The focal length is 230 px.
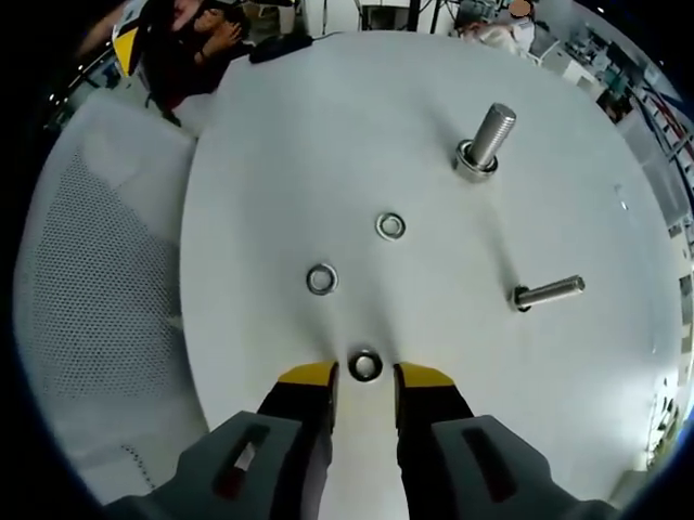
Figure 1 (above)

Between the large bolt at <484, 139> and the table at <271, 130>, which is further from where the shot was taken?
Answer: the table
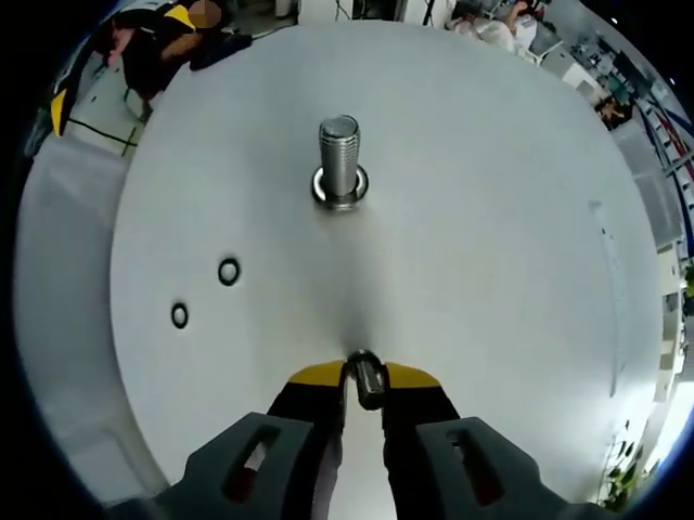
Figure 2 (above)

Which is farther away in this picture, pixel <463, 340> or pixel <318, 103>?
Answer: pixel <318, 103>
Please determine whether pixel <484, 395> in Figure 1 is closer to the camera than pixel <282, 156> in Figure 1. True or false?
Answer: true
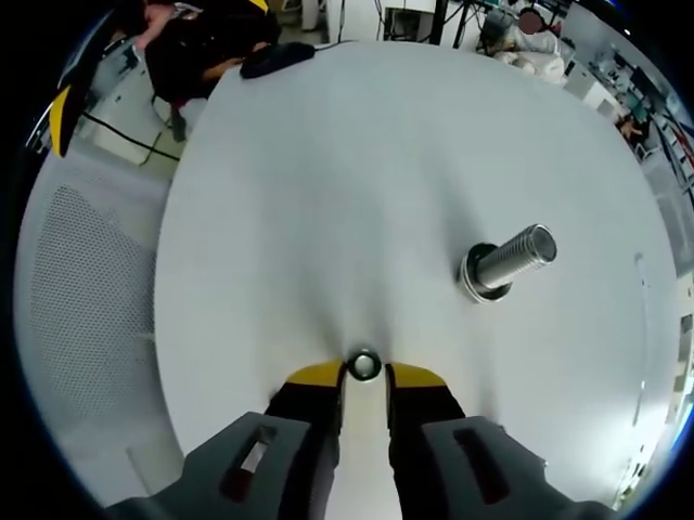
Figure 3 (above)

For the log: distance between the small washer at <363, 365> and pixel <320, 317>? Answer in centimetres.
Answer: ~3.6 cm
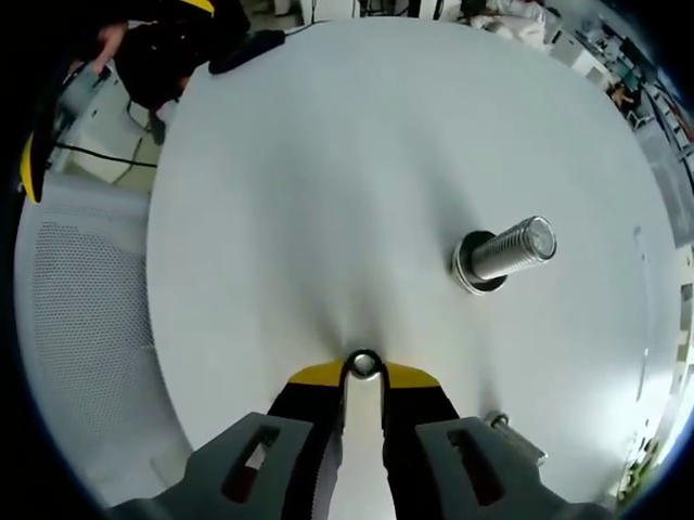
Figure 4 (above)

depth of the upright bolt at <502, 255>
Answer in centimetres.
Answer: ~8.2 cm
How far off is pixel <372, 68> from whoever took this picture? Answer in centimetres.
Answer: ~16.4 cm
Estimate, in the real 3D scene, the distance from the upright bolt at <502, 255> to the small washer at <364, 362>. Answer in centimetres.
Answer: ~8.8 cm
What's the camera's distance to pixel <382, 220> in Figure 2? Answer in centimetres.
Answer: ~14.8 cm
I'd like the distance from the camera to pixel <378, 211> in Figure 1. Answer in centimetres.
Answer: ~14.5 cm
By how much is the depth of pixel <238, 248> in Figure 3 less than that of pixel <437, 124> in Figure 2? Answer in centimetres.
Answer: 3.3 cm
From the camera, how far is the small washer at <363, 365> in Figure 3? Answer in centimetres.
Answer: ~11.8 cm
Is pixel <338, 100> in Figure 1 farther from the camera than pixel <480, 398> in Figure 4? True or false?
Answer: true
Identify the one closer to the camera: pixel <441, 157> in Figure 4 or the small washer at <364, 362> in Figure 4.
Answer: the small washer at <364, 362> in Figure 4
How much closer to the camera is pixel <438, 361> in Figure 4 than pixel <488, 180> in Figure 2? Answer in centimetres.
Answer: 4.5 cm
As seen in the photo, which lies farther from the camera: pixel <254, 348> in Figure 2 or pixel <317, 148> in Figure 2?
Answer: pixel <317, 148> in Figure 2
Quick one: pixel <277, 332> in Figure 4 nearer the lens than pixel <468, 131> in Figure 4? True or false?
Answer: true
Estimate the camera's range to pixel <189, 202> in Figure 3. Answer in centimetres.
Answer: ~15.4 cm
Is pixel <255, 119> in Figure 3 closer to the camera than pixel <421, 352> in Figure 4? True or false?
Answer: false
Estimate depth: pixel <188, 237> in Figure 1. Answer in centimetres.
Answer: ~14.5 cm
